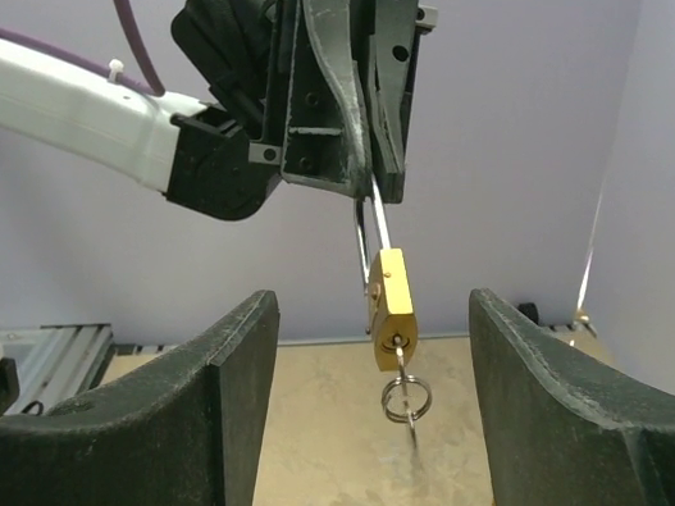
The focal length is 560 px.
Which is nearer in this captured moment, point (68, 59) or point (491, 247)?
point (68, 59)

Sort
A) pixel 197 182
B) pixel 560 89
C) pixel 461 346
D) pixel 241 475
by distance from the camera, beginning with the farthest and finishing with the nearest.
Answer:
pixel 461 346 > pixel 560 89 > pixel 197 182 > pixel 241 475

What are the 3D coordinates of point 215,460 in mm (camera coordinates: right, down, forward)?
(-20, 34, 93)

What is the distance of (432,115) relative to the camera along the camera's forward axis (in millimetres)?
748

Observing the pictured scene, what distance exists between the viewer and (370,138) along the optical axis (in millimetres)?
213

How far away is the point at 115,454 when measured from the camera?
59mm

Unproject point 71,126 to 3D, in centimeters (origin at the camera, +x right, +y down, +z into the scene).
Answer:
(-17.3, -8.3, 37.3)

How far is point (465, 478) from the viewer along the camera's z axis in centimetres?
59.3

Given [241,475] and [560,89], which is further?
[560,89]

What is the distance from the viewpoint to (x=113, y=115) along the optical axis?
0.365m

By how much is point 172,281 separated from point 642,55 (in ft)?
2.377

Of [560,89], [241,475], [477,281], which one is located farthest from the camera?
[477,281]

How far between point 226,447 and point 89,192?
0.746m

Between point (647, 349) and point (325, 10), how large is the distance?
676 millimetres

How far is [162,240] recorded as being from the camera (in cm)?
80.2

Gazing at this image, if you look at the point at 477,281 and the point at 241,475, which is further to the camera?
the point at 477,281

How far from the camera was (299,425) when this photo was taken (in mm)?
673

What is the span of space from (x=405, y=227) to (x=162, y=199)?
0.343m

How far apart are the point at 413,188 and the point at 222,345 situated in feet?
2.332

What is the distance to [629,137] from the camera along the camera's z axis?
0.740m

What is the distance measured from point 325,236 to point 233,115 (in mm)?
473

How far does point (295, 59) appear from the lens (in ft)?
0.840

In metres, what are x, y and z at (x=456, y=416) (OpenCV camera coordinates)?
(0.147, 0.201, 0.677)
